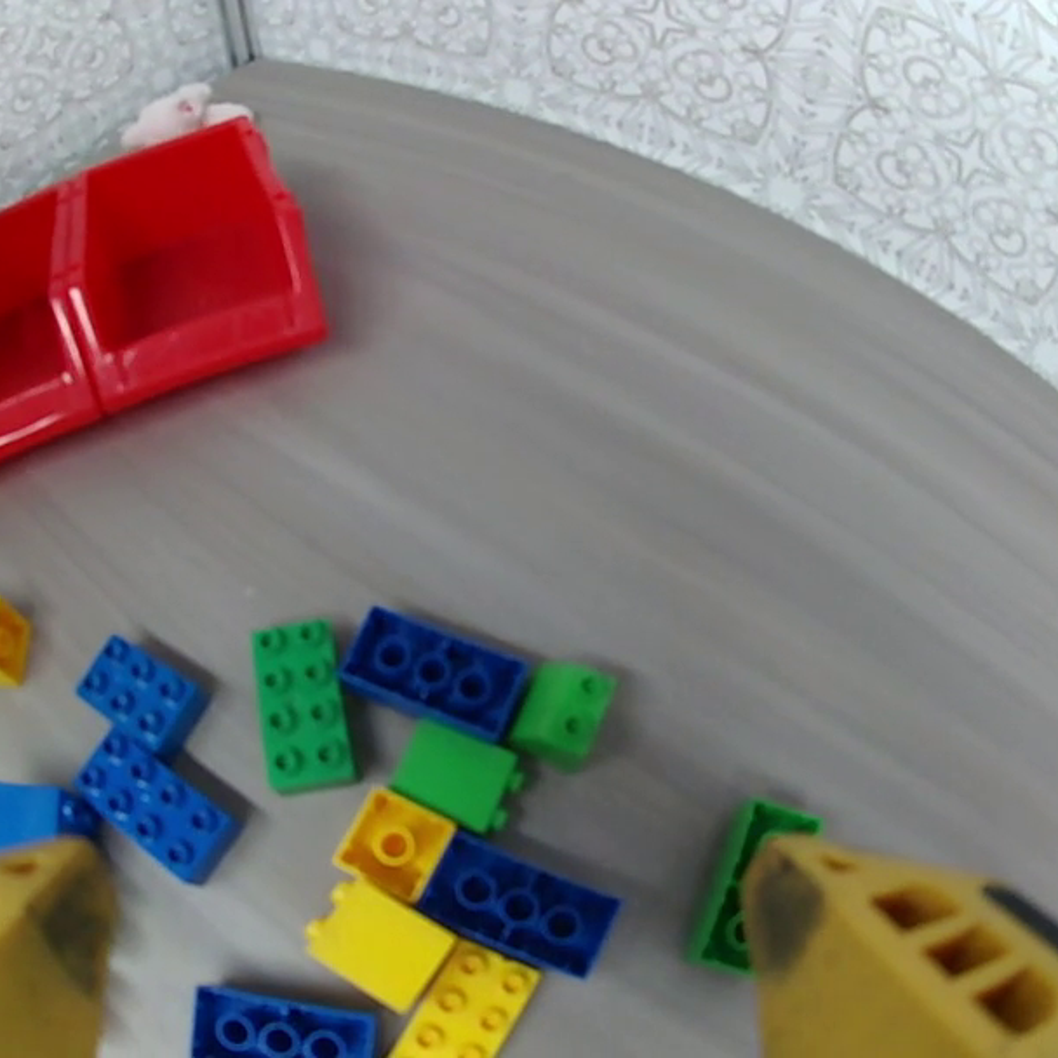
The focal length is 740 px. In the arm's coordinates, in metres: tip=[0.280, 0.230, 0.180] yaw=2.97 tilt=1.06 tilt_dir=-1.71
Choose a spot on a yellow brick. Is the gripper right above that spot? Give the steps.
Yellow brick: pixel (373, 942)
Going straight down, the gripper lands at: (477, 928)
Offset right in the image ≈ -0.034 m
Offset up in the image ≈ -0.005 m
Image right, in the arm's axes = (cos(yaw), sin(yaw)) = (cos(2.97), sin(2.97)) = (-0.985, 0.171)
Image up, in the arm's axes = (-sin(yaw), cos(yaw)) = (-0.171, -0.985)
Move = offset right × image right + offset up × image up = -0.034 × (-0.985, 0.171) + (-0.005) × (-0.171, -0.985) = (0.034, -0.001) m
Goal = tip + move = (0.280, 0.230) + (0.034, -0.001) = (0.314, 0.229) m
Length of the move = √(0.034² + (-0.001)²) = 0.034 m
Lined up (within 0.02 m)? 0.034 ≥ 0.02, so no
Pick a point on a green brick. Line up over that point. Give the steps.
Green brick: pixel (305, 736)
Going straight down, the gripper lands at: (477, 928)
Offset right in the image ≈ -0.061 m
Offset up in the image ≈ 0.071 m
Image right, in the arm's axes = (cos(yaw), sin(yaw)) = (cos(2.97), sin(2.97)) = (-0.985, 0.171)
Image up, in the arm's axes = (-sin(yaw), cos(yaw)) = (-0.171, -0.985)
Move = offset right × image right + offset up × image up = -0.061 × (-0.985, 0.171) + 0.071 × (-0.171, -0.985) = (0.048, -0.080) m
Goal = tip + move = (0.280, 0.230) + (0.048, -0.080) = (0.328, 0.150) m
Length of the move = √(0.048² + (-0.080)²) = 0.093 m
Lined up before moving (within 0.02 m)? 0.093 ≥ 0.02, so no
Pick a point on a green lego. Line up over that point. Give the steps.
Green lego: pixel (455, 773)
Going straight down, the gripper lands at: (477, 928)
Offset right in the image ≈ -0.007 m
Offset up in the image ≈ 0.058 m
Image right, in the arm's axes = (cos(yaw), sin(yaw)) = (cos(2.97), sin(2.97)) = (-0.985, 0.171)
Image up, in the arm's axes = (-sin(yaw), cos(yaw)) = (-0.171, -0.985)
Move = offset right × image right + offset up × image up = -0.007 × (-0.985, 0.171) + 0.058 × (-0.171, -0.985) = (-0.003, -0.058) m
Goal = tip + move = (0.280, 0.230) + (-0.003, -0.058) = (0.277, 0.172) m
Length of the move = √((-0.003)² + (-0.058)²) = 0.058 m
Lined up before moving (within 0.02 m)? 0.058 ≥ 0.02, so no
